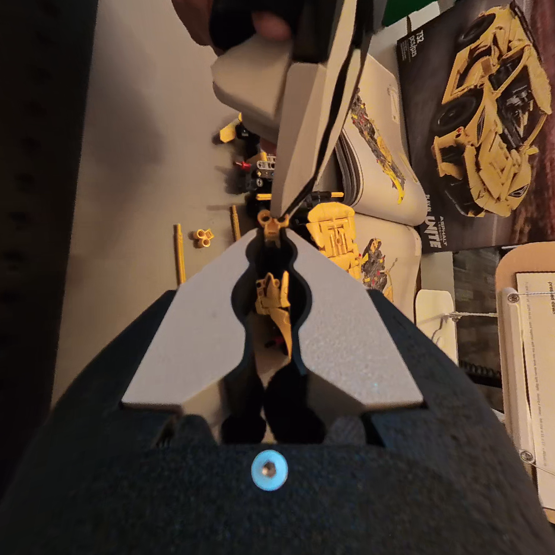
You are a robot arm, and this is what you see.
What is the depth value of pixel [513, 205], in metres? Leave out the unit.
0.434

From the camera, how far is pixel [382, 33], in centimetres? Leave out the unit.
48.5

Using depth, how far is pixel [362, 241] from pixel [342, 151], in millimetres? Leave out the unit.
117

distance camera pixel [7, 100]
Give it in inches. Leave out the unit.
6.1

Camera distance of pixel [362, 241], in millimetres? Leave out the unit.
377

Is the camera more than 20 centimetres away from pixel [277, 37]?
no

